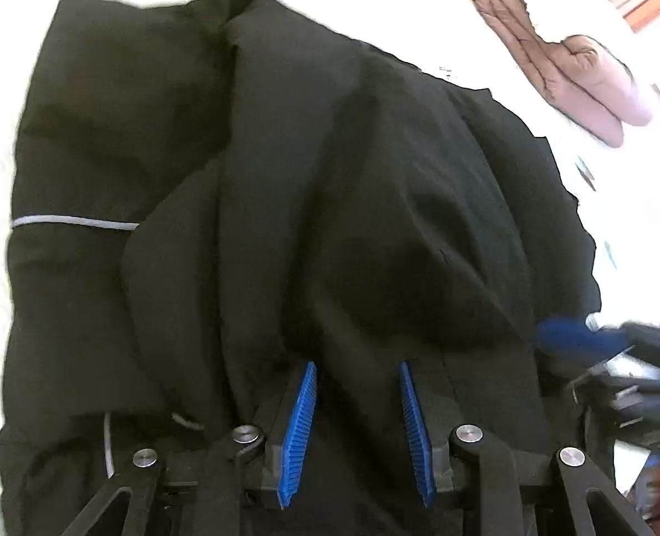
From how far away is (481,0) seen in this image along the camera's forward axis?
2.394ft

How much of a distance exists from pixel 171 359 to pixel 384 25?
506mm

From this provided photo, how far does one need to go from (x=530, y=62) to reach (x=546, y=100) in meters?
0.116

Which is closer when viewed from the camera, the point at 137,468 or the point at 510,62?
the point at 137,468

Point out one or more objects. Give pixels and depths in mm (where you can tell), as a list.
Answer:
- large black jacket (269, 189)
- pink quilted garment (563, 61): 561 mm

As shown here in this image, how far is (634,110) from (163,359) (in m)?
1.228

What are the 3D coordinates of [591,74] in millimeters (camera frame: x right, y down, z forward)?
(595, -466, 531)

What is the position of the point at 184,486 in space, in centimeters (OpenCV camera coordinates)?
(-3.5, 5.0, 6.3)

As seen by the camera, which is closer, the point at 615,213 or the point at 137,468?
the point at 137,468

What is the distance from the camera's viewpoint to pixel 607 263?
46.9 cm

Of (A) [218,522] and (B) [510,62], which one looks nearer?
(A) [218,522]

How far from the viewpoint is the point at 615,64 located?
52.3 cm

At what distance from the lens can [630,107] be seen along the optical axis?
0.635m

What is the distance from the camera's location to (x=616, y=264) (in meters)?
0.498

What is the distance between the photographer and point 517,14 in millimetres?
622

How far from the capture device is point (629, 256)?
1.861 feet

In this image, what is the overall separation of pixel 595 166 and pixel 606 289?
43.4 cm

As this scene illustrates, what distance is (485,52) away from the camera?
565mm
